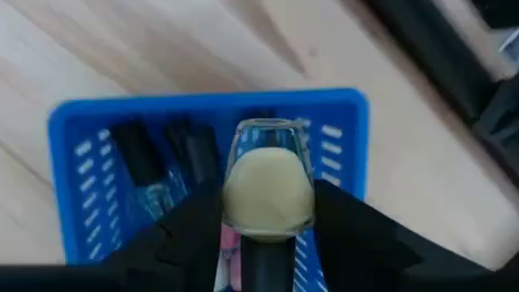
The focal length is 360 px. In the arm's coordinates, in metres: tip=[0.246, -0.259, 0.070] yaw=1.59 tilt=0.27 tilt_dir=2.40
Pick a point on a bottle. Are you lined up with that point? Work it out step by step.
Bottle: at (265, 191)
Where the gripper would land: (266, 192)
Gap right in the picture ≈ -0.004 m
Gap up in the picture ≈ 0.005 m
Picture right, in the arm's axes = (cos(yaw), sin(yaw)) = (cos(1.59), sin(1.59)) = (-0.019, 1.000)
Picture up, in the arm's axes = (-sin(yaw), cos(yaw)) = (-1.000, -0.019)
Move = gap right * picture right + gap up * picture up = -0.004 * (-0.019, 1.000) + 0.005 * (-1.000, -0.019) = (-0.005, -0.004) m
New position = tip + move = (0.246, -0.259) + (-0.005, -0.004) = (0.241, -0.263) m
Length of the move = sqrt((-0.005)^2 + (-0.004)^2) = 0.006 m
Lined up (within 0.02 m)? 0.006 < 0.02, so yes
